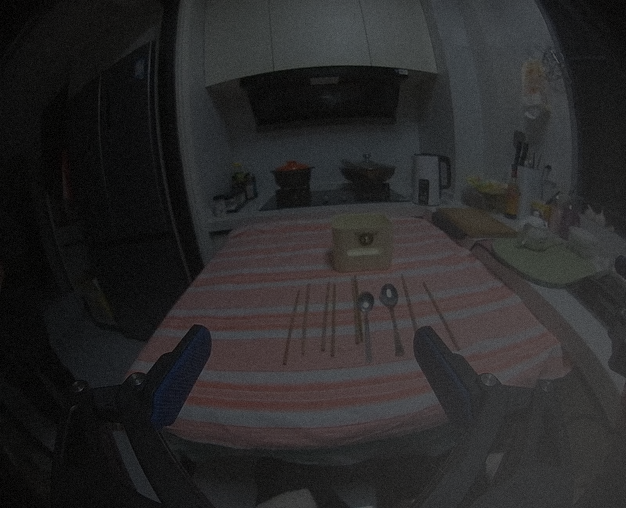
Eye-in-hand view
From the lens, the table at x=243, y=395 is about 1 ft away.
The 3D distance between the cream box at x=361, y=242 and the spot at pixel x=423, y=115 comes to 4 ft.
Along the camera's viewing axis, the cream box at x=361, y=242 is 2 ft out.
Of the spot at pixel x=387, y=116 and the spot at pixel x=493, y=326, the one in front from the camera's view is the spot at pixel x=493, y=326.
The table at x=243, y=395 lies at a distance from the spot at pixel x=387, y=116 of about 5 ft.
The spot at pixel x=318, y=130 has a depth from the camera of 5 ft.
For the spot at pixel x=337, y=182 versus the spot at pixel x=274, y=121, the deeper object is the spot at pixel x=337, y=182.
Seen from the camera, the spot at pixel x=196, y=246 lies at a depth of 3 ft.
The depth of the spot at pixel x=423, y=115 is 4 ft.
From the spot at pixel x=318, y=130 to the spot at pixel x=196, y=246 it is 3 ft.
